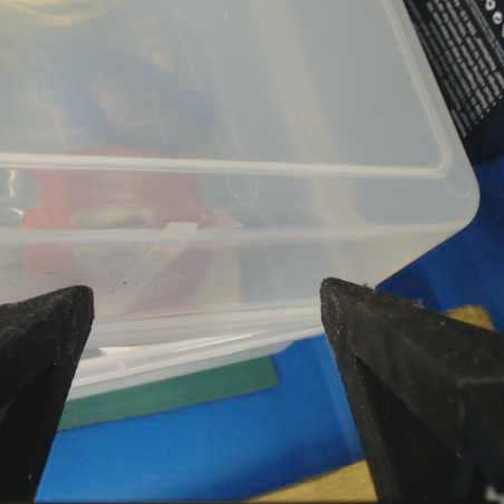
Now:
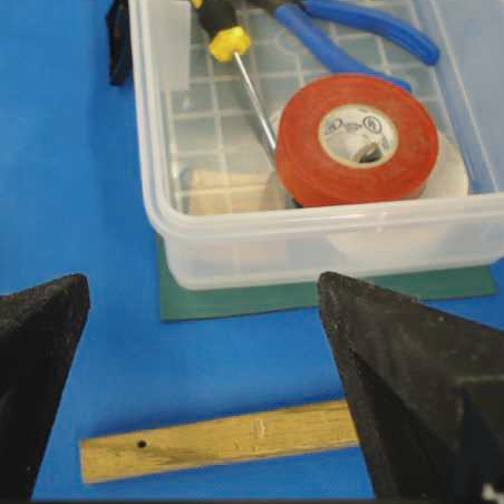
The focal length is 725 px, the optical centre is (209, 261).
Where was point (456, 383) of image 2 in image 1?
on the gripper
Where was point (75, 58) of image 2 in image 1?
out of view
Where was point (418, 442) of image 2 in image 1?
on the gripper
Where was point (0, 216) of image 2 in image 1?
out of view
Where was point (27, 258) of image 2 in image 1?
out of view
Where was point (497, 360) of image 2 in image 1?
on the gripper
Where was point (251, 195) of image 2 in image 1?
hidden
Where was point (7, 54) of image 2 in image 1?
out of view
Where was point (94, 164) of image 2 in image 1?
out of view
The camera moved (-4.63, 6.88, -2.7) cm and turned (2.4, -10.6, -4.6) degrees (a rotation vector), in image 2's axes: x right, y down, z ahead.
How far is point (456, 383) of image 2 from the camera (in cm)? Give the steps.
Match in image 1: it moves with the camera, so can't triangulate
Estimated depth ≈ 8.8 cm
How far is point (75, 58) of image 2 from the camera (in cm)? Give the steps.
Match in image 1: out of view, so can't triangulate
Estimated depth ≈ 41.2 cm
